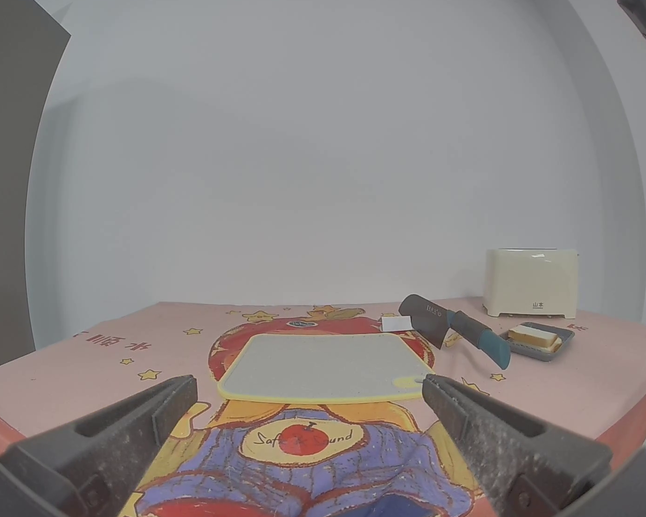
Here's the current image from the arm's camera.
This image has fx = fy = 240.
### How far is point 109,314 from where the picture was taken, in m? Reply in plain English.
From where the picture was taken, point 109,314 is about 0.649 m away.

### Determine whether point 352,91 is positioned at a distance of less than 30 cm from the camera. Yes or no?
no

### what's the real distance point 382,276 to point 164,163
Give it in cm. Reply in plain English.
Taking depth into account, point 382,276 and point 164,163 are 76.2 cm apart.

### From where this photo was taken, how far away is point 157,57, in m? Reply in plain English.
Point 157,57 is at a depth of 0.637 m.

